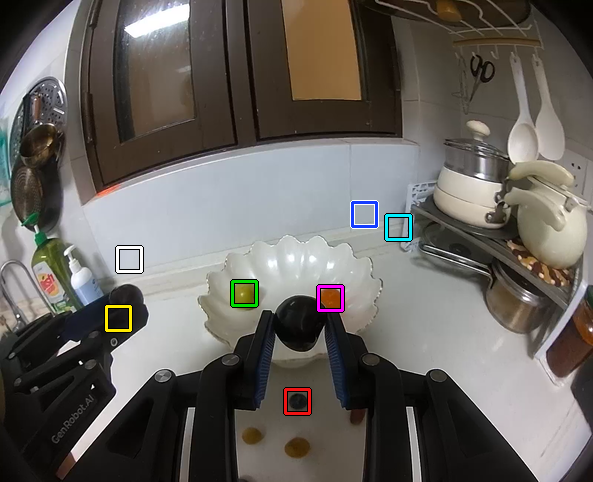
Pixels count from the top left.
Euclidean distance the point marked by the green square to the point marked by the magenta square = 5.5in
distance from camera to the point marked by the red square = 9.3in
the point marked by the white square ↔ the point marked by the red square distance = 17.7in
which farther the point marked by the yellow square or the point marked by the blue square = The point marked by the blue square
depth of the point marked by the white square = 16.1in
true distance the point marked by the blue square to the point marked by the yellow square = 19.4in
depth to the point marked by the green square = 14.4in
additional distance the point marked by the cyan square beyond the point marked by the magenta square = 7.0in
